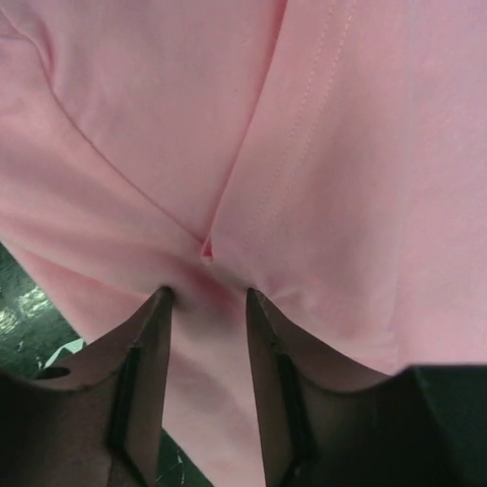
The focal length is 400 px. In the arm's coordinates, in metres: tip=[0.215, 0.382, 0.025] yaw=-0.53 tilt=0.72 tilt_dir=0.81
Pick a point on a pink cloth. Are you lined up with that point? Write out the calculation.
Pink cloth: pixel (324, 154)
Spot straight below the gripper: (204, 295)
Offset right in the image ~ 0.044 m
Offset up in the image ~ 0.053 m
Image right, in the arm's axes = (cos(yaw), sin(yaw)) = (cos(-0.53), sin(-0.53)) = (0.863, -0.506)
Image up, in the arm's axes = (-sin(yaw), cos(yaw)) = (0.506, 0.863)
Move = offset right * image right + offset up * image up = 0.044 * (0.863, -0.506) + 0.053 * (0.506, 0.863) = (0.065, 0.023) m
Target = tip + move = (0.215, 0.382) + (0.065, 0.023) = (0.280, 0.405) m
Distance to move = sqrt(0.065**2 + 0.023**2) = 0.069 m
Lined up (within 0.02 m)? 0.069 >= 0.02, so no
